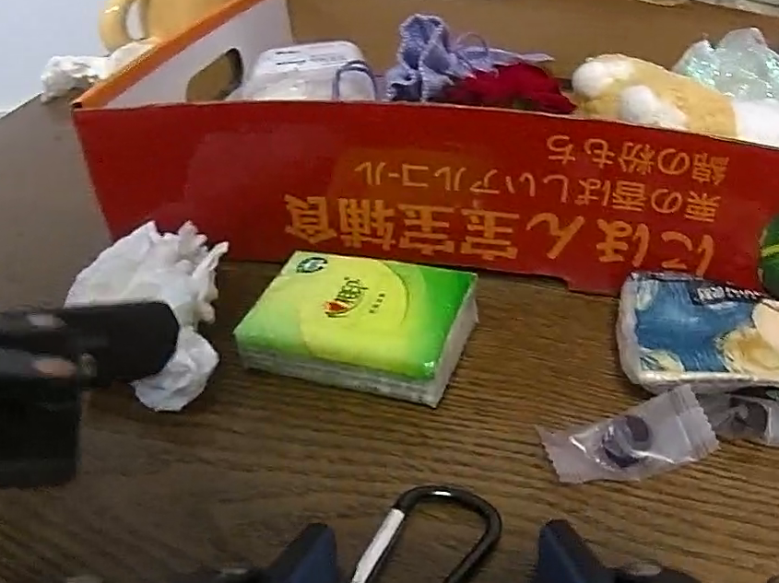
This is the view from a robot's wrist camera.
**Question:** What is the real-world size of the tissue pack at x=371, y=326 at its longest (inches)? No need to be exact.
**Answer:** ~3 in

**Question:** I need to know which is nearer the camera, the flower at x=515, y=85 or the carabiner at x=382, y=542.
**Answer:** The carabiner

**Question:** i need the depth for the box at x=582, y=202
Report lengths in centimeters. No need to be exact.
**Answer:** ~22 cm

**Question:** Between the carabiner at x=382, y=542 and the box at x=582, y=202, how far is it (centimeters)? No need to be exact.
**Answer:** ~13 cm

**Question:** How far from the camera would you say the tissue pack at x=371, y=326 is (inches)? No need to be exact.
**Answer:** ~8 in

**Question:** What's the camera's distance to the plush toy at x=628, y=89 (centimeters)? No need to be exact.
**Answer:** ~26 cm

